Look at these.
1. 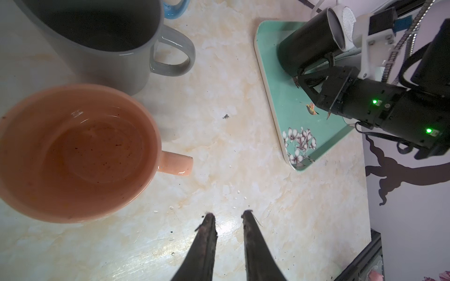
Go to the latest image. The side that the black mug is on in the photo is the right.
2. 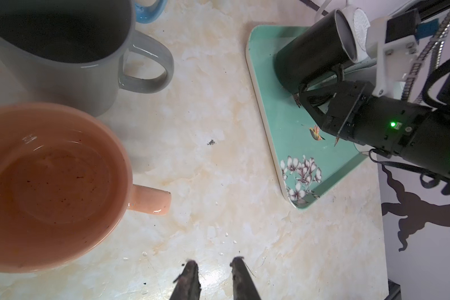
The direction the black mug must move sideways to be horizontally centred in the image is left.
